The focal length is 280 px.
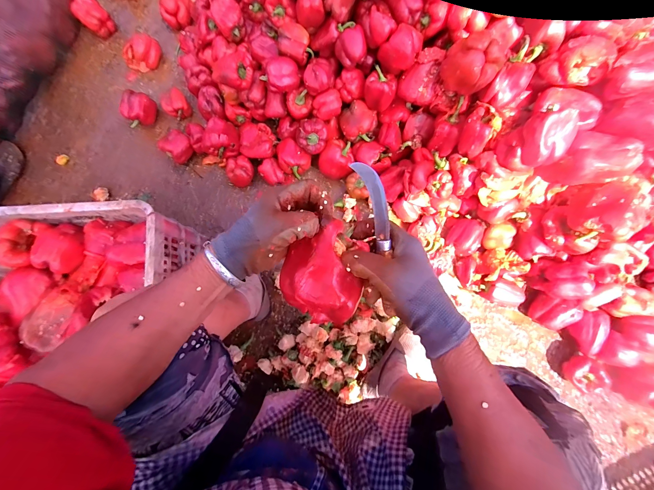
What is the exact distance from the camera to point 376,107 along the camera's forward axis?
72.3 centimetres

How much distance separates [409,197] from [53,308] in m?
0.822

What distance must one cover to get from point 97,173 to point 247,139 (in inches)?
19.79

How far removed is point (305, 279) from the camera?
326 mm

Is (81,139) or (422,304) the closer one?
(422,304)

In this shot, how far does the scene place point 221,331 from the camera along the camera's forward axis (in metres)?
0.501

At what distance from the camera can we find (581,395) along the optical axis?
2.416ft

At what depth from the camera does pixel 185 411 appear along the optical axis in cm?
32.5

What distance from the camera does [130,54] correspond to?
888mm

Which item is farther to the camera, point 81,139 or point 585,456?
point 81,139

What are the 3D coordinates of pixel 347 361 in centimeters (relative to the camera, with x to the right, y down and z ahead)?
(5.2, 29.3, 70.1)

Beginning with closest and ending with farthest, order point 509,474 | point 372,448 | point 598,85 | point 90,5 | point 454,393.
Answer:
point 509,474 → point 454,393 → point 372,448 → point 598,85 → point 90,5

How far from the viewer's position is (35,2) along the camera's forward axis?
79.7cm

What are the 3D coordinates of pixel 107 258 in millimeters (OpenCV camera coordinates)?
(-439, 27, 558)

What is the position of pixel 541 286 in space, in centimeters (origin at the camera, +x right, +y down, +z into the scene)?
(53.5, 10.5, 69.7)

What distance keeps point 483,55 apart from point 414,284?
0.562 meters

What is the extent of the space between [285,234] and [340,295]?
9.6cm

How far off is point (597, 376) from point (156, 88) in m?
1.499

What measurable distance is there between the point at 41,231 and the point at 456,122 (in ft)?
3.110

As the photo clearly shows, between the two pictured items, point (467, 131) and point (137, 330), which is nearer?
point (137, 330)

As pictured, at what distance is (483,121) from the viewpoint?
2.085 feet

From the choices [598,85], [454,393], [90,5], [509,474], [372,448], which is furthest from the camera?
[90,5]

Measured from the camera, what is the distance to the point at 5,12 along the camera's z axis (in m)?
0.792
